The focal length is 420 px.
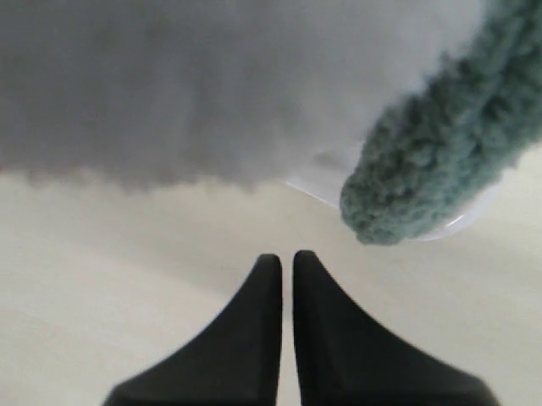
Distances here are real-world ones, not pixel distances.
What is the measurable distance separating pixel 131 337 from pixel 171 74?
0.14 metres

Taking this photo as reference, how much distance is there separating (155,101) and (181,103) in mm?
12

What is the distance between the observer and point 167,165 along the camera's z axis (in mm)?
204

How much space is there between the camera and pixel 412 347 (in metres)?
0.07

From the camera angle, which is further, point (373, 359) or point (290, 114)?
point (290, 114)

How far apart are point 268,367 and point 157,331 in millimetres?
187

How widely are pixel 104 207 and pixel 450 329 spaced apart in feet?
0.61

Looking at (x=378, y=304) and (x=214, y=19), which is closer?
(x=214, y=19)

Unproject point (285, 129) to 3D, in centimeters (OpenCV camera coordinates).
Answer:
(0.7, -2.6, 19.2)

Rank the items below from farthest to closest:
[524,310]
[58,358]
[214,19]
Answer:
[58,358] > [524,310] > [214,19]

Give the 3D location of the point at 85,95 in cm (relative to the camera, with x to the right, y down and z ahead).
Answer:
(-8.6, -4.2, 19.5)

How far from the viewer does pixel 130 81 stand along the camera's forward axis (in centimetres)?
19.1

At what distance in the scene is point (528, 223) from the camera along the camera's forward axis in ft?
0.64

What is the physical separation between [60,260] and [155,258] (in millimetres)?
53

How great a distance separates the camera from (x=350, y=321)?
0.08 metres

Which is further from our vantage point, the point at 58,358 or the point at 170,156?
the point at 58,358

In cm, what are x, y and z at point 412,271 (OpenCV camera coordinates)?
(7.0, 4.2, 20.7)

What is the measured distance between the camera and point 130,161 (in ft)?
0.67

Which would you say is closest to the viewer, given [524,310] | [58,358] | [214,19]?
[214,19]

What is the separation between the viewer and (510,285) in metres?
0.20

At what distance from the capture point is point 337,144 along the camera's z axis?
19.1 centimetres

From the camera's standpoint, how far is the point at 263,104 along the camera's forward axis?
0.618 ft

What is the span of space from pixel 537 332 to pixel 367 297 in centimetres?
8.4
